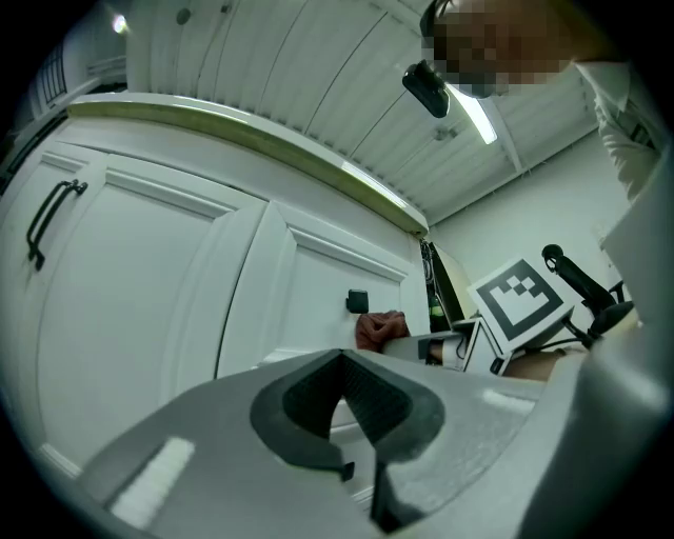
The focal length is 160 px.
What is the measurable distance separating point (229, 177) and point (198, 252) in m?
0.114

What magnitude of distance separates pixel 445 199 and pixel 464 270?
1256 millimetres

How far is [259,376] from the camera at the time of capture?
65 millimetres

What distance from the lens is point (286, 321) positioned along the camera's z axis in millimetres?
161

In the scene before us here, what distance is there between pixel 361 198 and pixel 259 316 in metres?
0.268

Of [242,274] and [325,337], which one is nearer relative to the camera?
[242,274]

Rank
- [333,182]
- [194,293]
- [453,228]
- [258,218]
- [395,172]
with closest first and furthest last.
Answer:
[194,293] → [258,218] → [333,182] → [395,172] → [453,228]

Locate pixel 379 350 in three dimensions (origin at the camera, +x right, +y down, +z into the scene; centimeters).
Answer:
(5.2, 9.9, 18.1)

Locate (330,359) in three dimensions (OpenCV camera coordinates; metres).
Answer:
(-0.005, 0.057, 0.094)

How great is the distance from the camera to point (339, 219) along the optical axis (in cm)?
25.2

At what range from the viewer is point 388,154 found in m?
1.860

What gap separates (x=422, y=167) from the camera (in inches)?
75.46

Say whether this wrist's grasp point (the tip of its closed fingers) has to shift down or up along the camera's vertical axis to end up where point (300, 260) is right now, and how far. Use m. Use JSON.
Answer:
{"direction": "up", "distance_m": 0.066}

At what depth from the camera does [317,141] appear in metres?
1.840

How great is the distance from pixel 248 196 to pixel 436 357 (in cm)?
28.1

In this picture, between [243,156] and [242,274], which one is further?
[243,156]

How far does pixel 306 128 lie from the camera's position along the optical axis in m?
1.676

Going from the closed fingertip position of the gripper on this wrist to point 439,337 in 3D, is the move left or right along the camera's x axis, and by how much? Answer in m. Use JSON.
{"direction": "right", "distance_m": 0.087}

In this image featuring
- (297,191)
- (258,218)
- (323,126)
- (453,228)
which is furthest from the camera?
(453,228)

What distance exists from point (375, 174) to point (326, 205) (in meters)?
2.474

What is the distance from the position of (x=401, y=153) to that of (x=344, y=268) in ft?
7.903

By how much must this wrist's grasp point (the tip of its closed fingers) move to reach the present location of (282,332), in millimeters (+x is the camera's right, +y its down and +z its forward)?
(-66, 11, 45)

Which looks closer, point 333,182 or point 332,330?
point 332,330

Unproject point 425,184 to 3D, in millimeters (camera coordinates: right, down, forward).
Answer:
(1406, -1377, 2165)

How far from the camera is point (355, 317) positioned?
0.210 metres

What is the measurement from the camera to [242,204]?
171 millimetres

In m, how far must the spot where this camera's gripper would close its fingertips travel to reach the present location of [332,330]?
0.081
